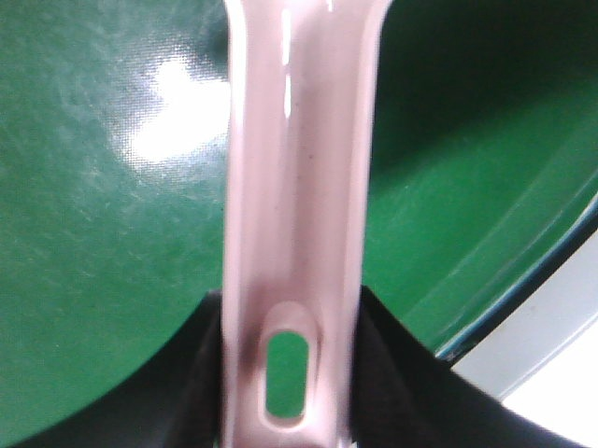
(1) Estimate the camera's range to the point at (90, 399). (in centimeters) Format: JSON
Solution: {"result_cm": 27.0}
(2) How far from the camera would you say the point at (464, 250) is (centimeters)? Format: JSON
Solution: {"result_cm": 21.0}
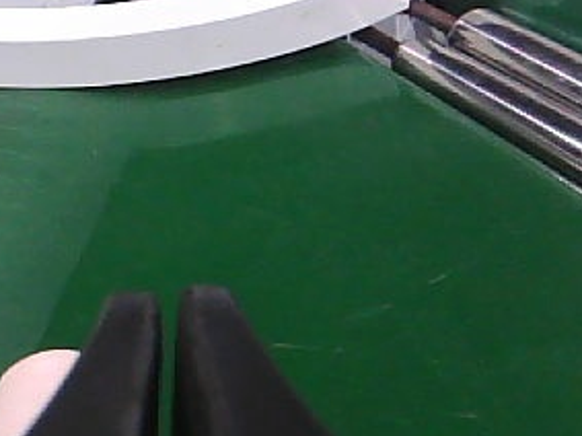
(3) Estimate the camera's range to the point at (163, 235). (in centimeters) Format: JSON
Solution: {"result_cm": 46.4}
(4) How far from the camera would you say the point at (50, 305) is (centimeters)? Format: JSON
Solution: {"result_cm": 43.2}
